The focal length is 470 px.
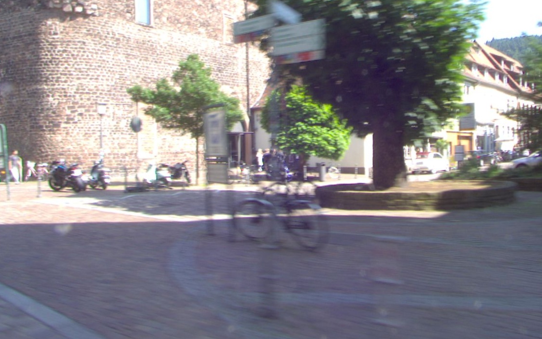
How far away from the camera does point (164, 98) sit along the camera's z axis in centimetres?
2220

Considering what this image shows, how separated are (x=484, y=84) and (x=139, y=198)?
147 ft

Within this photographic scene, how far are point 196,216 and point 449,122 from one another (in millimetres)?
7813

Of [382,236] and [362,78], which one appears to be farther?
[362,78]

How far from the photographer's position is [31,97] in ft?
95.4

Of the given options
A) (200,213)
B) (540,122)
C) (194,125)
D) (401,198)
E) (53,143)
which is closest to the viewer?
(401,198)

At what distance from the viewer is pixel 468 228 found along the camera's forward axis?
8212mm

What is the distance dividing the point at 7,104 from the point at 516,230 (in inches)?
1206

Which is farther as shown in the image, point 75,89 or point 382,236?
point 75,89

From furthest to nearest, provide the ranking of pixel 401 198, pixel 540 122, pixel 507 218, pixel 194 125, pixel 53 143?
pixel 53 143
pixel 194 125
pixel 540 122
pixel 401 198
pixel 507 218

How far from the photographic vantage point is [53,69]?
2847 centimetres

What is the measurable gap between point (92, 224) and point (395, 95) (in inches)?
302

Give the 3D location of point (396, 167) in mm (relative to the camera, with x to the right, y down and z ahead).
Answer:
(3480, -52, 12925)

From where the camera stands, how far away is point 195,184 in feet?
75.9

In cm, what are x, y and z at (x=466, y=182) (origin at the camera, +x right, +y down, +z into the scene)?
(613, 38, 1448)

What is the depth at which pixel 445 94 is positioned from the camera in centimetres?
1251

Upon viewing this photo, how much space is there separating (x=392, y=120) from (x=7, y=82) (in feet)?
86.5

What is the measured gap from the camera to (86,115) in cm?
2887

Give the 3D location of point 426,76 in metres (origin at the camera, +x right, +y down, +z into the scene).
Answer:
(4.18, -2.40, 12.42)

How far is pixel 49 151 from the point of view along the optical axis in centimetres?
2860

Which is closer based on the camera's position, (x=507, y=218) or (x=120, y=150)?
(x=507, y=218)

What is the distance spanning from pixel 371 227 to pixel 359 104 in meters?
4.57

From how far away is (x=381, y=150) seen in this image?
12997mm
